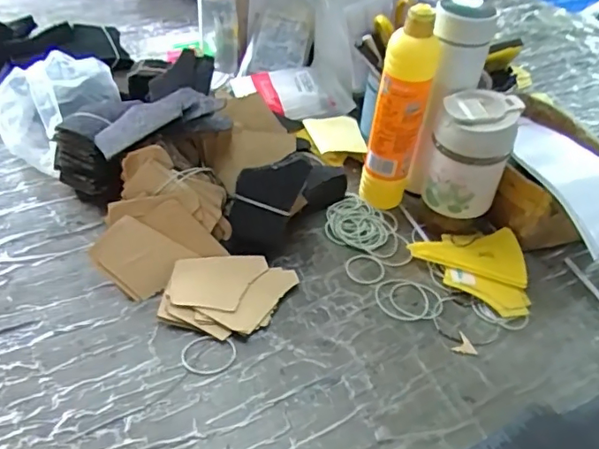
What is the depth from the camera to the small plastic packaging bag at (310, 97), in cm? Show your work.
Edge pixels: (251, 77), (355, 106)
Physical size across the view ≈ 16.0 cm
Size in pixels = sqrt((355 - 251)^2 + (106 - 77)^2) = 108 px
Focal length ≈ 540 px
Depth = focal length * physical size / size in pixels = 540 * 16.0 / 108 = 80.0 cm
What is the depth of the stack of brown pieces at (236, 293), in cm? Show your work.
Edge pixels: (167, 284), (297, 283)
Physical size across the view ≈ 13.0 cm
Size in pixels = sqrt((297 - 167)^2 + (284 - 283)^2) = 130 px
Depth = focal length * physical size / size in pixels = 540 * 13.0 / 130 = 54.0 cm
